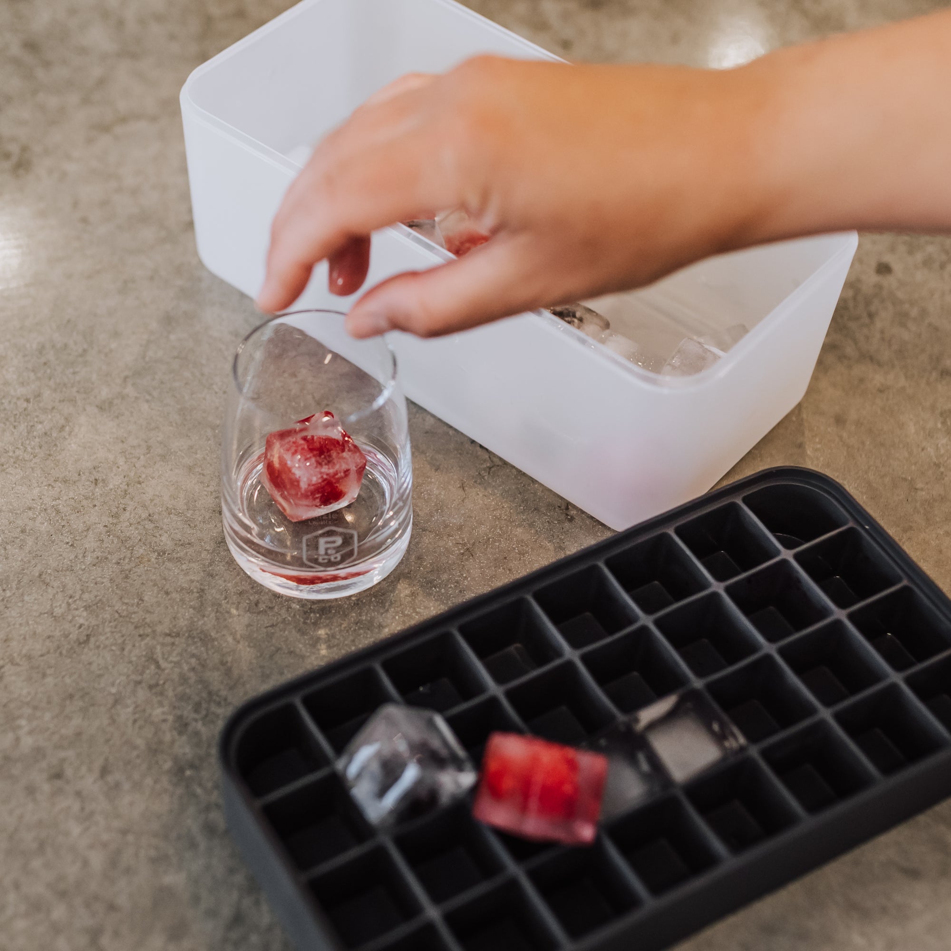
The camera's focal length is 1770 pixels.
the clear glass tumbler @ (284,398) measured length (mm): 104
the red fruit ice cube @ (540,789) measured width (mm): 30
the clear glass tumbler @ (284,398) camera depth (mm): 674
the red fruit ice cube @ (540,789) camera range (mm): 541
